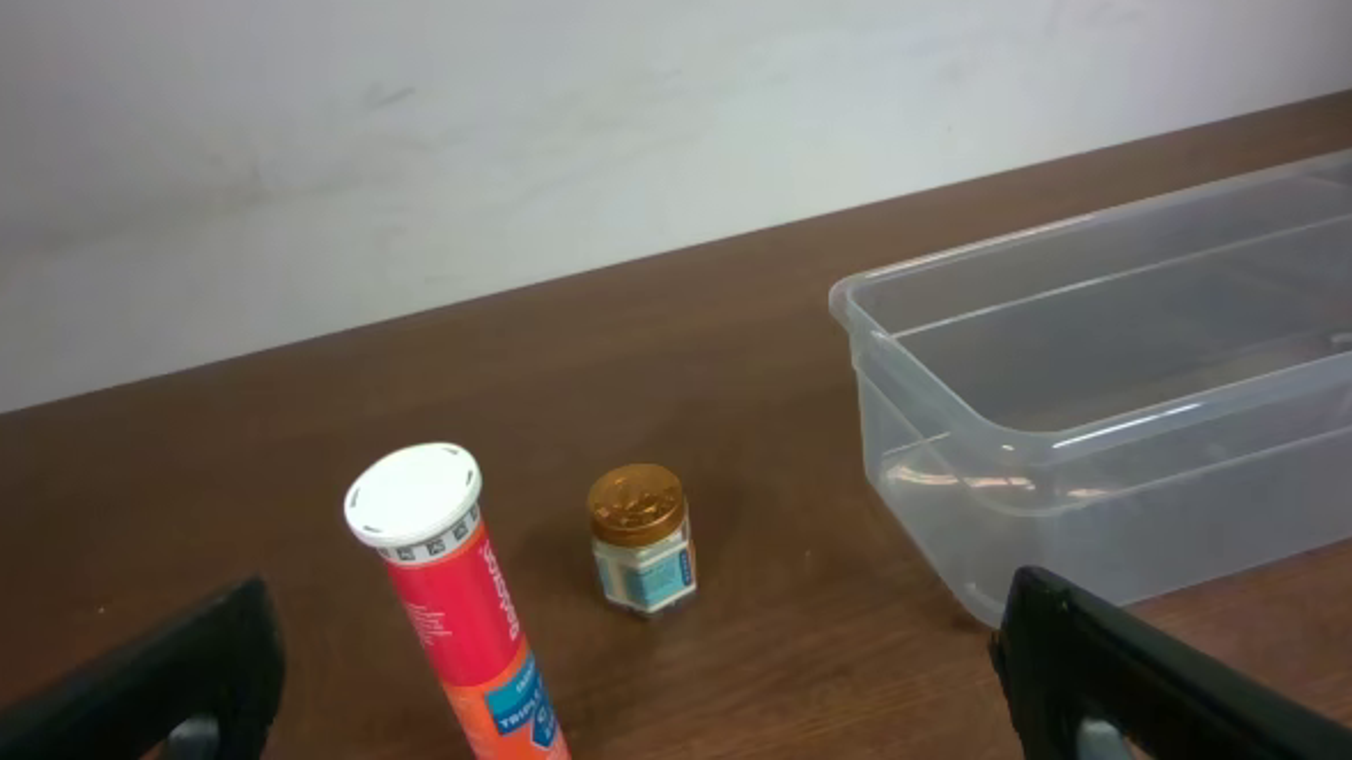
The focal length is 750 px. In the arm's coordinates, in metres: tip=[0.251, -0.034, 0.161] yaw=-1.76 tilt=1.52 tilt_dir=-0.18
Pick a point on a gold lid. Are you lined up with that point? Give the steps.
Gold lid: at (643, 540)
Spot straight below the gripper: below the image
Gap right in the image ≈ -0.021 m
Gap up in the image ≈ 0.147 m
Image right, in the arm's axes = (cos(yaw), sin(yaw)) = (cos(-1.76), sin(-1.76)) = (-0.188, -0.982)
Image up, in the arm's axes = (-sin(yaw), cos(yaw)) = (0.982, -0.188)
Move = gap right × image right + gap up × image up = -0.021 × (-0.188, -0.982) + 0.147 × (0.982, -0.188) = (0.148, -0.007) m
Goal = tip + move = (0.251, -0.034) + (0.148, -0.007) = (0.399, -0.041) m
Distance to move = √(0.148² + (-0.007)²) = 0.148 m
Lined up (within 0.02 m)? 0.148 ≥ 0.02, so no
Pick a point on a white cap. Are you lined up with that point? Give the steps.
White cap: at (414, 492)
Spot straight below the gripper: below the image
Gap right in the image ≈ -0.061 m
Gap up in the image ≈ 0.072 m
Image right, in the arm's axes = (cos(yaw), sin(yaw)) = (cos(-1.76), sin(-1.76)) = (-0.188, -0.982)
Image up, in the arm's axes = (-sin(yaw), cos(yaw)) = (0.982, -0.188)
Move = gap right × image right + gap up × image up = -0.061 × (-0.188, -0.982) + 0.072 × (0.982, -0.188) = (0.082, 0.046) m
Goal = tip + move = (0.251, -0.034) + (0.082, 0.046) = (0.333, 0.012) m
Distance to move = √(0.082² + 0.046²) = 0.094 m
Lined up (within 0.02 m)? 0.094 ≥ 0.02, so no
